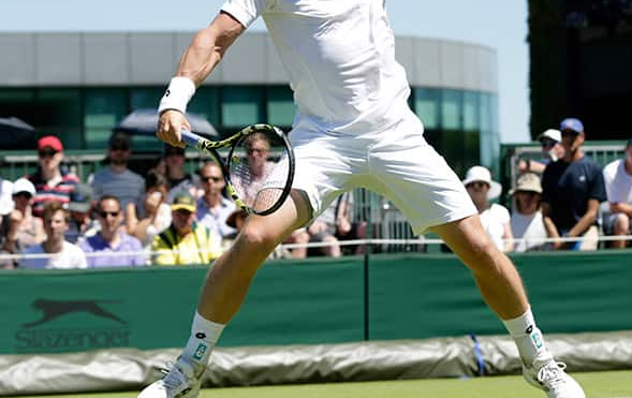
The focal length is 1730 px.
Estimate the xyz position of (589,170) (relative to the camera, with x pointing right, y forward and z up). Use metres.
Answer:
(2.53, 16.09, 0.27)

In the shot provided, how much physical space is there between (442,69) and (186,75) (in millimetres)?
42959

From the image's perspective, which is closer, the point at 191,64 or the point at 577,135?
the point at 191,64

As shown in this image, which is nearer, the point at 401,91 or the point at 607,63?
the point at 401,91

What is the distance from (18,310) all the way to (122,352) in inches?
48.3

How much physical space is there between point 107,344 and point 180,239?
1.15 metres

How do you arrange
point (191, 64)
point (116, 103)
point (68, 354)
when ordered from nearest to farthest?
point (191, 64) → point (68, 354) → point (116, 103)

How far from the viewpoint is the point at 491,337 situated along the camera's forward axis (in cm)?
1453

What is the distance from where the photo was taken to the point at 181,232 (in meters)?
15.3

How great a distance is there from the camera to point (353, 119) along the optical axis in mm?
7234

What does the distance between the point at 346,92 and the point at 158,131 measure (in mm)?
889

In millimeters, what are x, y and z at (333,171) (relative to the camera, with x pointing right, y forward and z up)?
(71, 7198, 116)

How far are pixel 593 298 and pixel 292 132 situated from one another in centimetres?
880

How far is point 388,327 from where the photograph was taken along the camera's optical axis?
15.4 m

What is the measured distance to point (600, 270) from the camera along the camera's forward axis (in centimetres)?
1574

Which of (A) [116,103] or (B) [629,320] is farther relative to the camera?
(A) [116,103]

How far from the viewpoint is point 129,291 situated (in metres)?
14.9

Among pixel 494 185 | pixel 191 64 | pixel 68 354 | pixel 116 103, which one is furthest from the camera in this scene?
pixel 116 103

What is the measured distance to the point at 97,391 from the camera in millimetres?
13722

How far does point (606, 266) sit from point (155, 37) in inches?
1185

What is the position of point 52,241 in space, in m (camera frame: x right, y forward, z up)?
(-2.29, 14.97, -0.37)

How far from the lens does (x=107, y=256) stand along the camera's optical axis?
594 inches

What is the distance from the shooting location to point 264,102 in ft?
148
